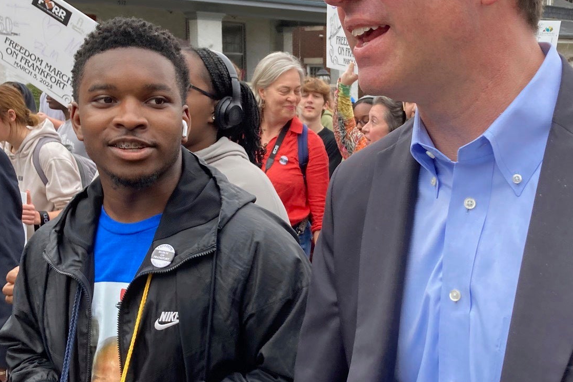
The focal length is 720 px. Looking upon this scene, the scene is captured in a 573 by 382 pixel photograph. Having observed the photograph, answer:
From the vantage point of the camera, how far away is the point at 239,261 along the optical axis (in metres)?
2.06

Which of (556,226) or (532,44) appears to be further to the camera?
(532,44)

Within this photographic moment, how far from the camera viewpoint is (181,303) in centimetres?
201

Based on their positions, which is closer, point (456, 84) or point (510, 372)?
point (510, 372)

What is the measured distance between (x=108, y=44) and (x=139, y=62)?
131mm

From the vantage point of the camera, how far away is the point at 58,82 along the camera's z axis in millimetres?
5356

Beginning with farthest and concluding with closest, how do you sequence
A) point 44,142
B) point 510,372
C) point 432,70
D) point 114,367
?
point 44,142, point 114,367, point 432,70, point 510,372

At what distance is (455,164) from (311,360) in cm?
56

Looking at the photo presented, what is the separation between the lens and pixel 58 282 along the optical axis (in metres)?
2.18

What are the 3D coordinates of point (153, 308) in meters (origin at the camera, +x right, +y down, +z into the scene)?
(-0.37, 0.33, 2.02)

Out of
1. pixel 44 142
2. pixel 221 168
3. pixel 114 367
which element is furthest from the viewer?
pixel 44 142

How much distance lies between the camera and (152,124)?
2.20 m

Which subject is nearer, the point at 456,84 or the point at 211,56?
the point at 456,84

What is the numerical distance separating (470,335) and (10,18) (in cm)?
493

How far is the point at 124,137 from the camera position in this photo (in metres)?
2.19

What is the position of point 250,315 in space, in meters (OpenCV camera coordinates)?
(-0.10, 0.36, 2.07)

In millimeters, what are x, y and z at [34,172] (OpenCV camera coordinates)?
(-1817, -136, 5270)

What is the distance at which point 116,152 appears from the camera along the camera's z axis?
217cm

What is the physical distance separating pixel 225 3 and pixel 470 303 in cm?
1856

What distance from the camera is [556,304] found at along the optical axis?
1.15m

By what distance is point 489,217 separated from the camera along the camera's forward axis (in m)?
1.35

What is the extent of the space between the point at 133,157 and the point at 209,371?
668mm

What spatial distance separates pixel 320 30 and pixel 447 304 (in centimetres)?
2387
